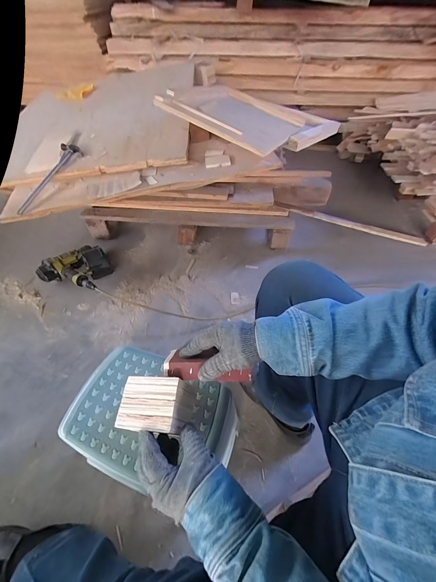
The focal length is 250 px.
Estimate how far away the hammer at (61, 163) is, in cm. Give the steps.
Opposite edges: (17, 212), (80, 149)
Real size parallel to the image plane ~ 33.4 cm
Size in pixels = sqrt((80 - 17)**2 + (212 - 149)**2) = 89 px
Depth = focal length * real size / size in pixels = 250 * 33.4 / 89 = 93.8 cm
